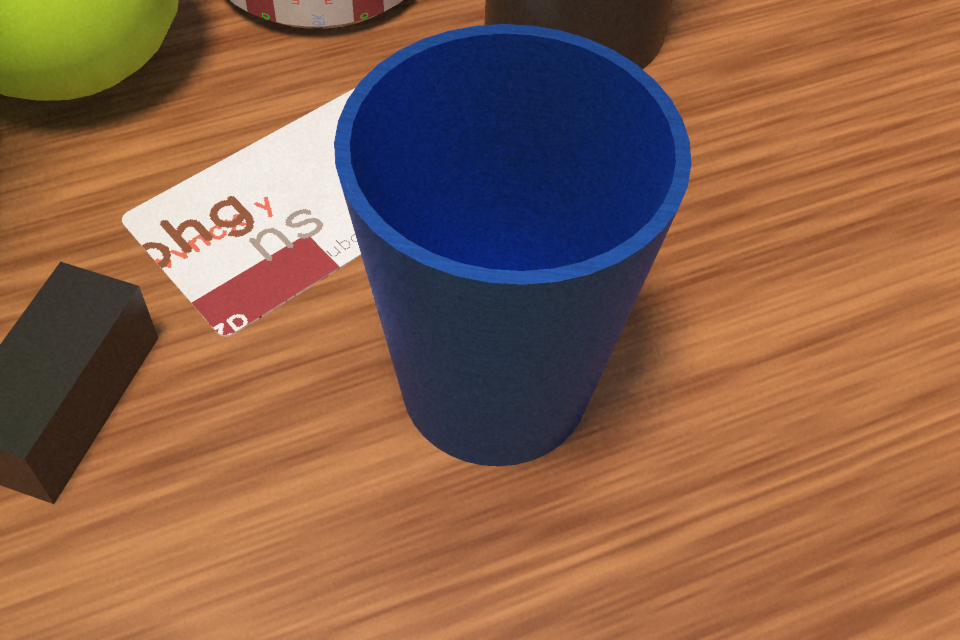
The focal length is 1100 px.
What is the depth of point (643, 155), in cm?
23.0
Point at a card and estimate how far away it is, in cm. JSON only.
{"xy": [254, 224], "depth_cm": 31.2}
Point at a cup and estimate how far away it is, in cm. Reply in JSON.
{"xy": [514, 196], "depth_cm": 26.4}
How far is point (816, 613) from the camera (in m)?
0.251
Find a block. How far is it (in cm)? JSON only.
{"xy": [66, 375], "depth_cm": 25.5}
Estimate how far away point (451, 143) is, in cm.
24.9
